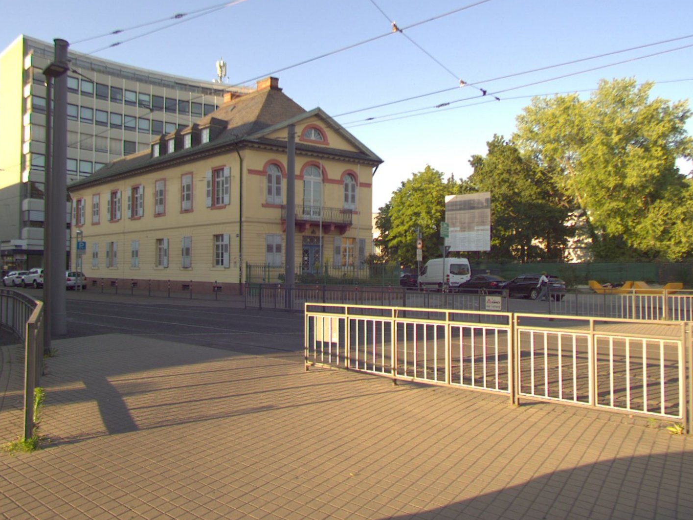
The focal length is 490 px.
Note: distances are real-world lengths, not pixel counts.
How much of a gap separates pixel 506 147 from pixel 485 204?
943 centimetres

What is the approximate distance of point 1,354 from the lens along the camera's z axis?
8094 mm

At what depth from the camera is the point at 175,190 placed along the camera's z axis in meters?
33.0

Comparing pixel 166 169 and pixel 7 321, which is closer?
pixel 7 321

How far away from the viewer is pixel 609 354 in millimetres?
8923

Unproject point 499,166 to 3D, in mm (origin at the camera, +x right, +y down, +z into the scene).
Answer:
(21768, -13009, 71984)

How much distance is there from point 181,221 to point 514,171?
135ft

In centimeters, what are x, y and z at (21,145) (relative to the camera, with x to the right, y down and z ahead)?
(-3760, -1288, 5336)

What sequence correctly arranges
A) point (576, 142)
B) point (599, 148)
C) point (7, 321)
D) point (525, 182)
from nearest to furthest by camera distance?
point (7, 321)
point (599, 148)
point (576, 142)
point (525, 182)

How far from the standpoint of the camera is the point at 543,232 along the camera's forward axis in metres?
55.9

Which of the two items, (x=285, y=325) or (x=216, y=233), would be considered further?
(x=216, y=233)

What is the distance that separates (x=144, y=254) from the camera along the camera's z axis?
35404mm

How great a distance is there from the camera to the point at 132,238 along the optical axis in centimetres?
3662

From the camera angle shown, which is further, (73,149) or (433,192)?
(433,192)

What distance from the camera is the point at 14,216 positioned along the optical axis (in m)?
53.7

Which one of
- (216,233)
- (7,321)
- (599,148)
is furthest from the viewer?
(599,148)

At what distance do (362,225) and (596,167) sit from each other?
33.5 meters

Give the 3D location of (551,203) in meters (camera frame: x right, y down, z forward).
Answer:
(23.21, -6.28, 57.72)

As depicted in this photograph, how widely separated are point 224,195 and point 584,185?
40025 millimetres

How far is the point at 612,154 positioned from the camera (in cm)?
5035

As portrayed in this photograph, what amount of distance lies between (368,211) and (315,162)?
5.05 metres

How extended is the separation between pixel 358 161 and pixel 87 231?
2555 centimetres

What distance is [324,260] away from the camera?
1113 inches
